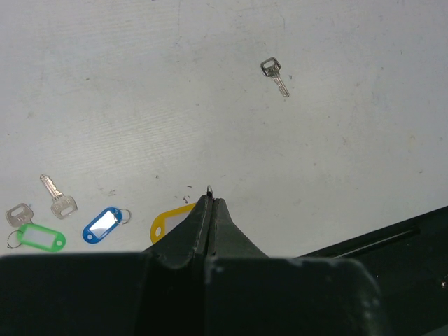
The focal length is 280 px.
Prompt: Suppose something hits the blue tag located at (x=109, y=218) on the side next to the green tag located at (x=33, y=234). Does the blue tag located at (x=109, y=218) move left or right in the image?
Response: right

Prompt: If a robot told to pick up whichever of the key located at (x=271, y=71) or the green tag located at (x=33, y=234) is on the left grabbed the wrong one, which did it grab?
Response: the key

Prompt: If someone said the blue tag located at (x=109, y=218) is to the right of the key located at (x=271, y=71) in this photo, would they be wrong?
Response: yes

